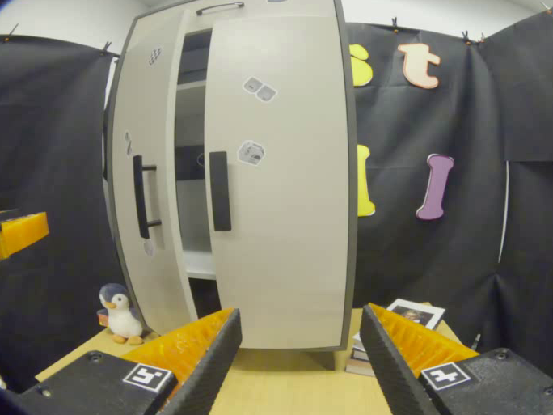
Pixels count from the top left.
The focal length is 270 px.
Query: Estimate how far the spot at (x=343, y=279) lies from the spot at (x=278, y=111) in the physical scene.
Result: about 14.8 in
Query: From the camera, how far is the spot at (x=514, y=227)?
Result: about 28.7 in
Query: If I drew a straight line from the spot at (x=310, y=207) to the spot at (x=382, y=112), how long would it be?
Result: about 28.9 in
